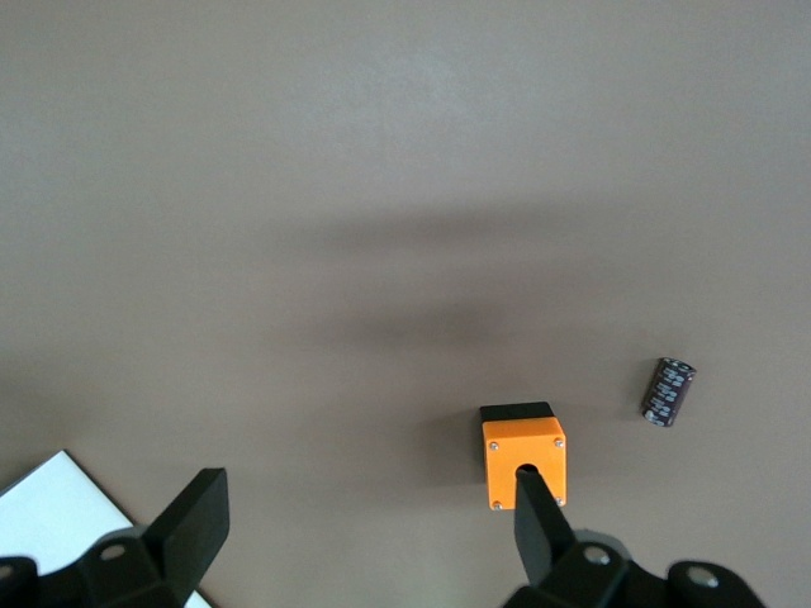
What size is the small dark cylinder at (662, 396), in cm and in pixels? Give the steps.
Real size ~ 6.8 cm
Edge pixels: (651, 423), (679, 359)
Size in the image = sqrt((679 - 651)**2 + (423 - 359)**2) = 70 px
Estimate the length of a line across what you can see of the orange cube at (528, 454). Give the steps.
Real size ~ 7.5 cm
Edge pixels: (484, 458), (566, 452)
Size in the image = sqrt((566 - 484)**2 + (458 - 452)**2) = 82 px
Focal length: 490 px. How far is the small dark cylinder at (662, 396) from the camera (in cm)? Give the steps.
Depth = focal length * real size / size in the image = 490 * 6.8 / 70 = 47.6 cm
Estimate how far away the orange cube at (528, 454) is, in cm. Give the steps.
Depth = focal length * real size / size in the image = 490 * 7.5 / 82 = 44.8 cm
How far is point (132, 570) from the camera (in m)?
0.102
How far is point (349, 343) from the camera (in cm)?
48.9
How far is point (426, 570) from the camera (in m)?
0.573
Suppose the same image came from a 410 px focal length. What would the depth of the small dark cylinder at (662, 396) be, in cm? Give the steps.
Depth = focal length * real size / size in the image = 410 * 6.8 / 70 = 39.8 cm
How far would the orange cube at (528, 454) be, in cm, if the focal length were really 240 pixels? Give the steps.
Depth = focal length * real size / size in the image = 240 * 7.5 / 82 = 22.0 cm
